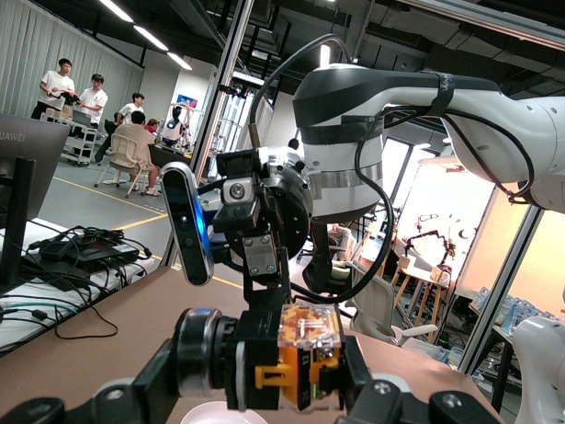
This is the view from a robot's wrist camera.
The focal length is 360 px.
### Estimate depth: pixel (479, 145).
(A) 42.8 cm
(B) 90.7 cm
A

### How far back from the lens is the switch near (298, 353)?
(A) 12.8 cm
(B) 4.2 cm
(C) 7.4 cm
A

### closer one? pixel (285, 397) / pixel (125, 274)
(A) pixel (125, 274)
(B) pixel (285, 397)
B

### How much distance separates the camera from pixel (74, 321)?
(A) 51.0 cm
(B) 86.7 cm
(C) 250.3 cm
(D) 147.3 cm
B

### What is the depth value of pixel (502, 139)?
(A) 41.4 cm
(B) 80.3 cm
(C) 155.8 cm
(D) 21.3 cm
A

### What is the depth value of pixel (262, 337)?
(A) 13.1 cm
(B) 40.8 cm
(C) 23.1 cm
A

